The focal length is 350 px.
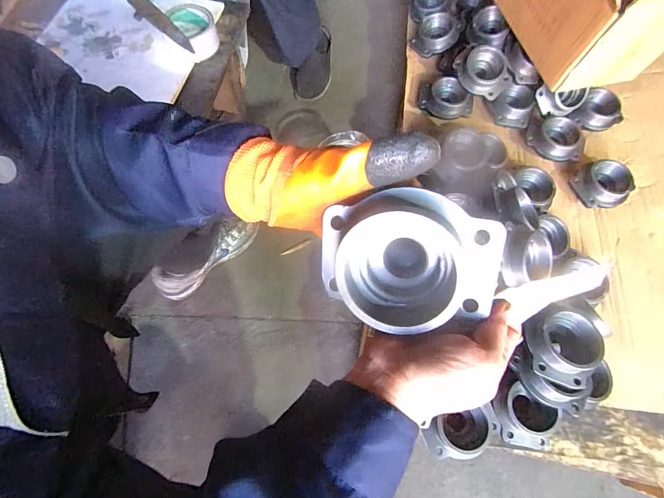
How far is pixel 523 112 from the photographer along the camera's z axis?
0.79 m

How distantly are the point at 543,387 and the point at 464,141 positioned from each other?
0.46 metres

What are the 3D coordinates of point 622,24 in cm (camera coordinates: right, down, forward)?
(47.8, -36.9, 57.2)

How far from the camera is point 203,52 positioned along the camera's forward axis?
648 mm

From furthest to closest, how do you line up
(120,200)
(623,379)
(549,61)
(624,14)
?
(549,61), (623,379), (624,14), (120,200)

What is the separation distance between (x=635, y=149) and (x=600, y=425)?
0.62 m

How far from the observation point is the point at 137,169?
0.880 feet

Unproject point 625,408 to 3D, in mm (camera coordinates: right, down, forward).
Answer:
(520, 283, 615)

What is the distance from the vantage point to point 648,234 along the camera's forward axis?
731 millimetres

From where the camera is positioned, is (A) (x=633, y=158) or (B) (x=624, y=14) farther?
(A) (x=633, y=158)

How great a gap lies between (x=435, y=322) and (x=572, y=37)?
27.66 inches

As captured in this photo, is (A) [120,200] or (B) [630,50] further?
(B) [630,50]

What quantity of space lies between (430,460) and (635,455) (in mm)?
346

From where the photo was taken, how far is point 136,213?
30.8cm

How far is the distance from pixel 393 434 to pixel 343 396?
40 millimetres

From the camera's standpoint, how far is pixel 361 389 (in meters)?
0.22

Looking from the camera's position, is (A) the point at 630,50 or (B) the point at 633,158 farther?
(B) the point at 633,158

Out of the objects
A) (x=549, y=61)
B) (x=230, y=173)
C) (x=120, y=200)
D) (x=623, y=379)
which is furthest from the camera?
(x=549, y=61)

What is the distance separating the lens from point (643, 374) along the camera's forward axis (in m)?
0.64

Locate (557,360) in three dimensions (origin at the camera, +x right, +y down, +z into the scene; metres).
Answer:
(0.322, 0.159, 0.494)

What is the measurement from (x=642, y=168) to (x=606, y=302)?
35.9cm

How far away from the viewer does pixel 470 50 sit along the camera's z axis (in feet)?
2.60

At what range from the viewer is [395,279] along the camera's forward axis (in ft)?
0.87
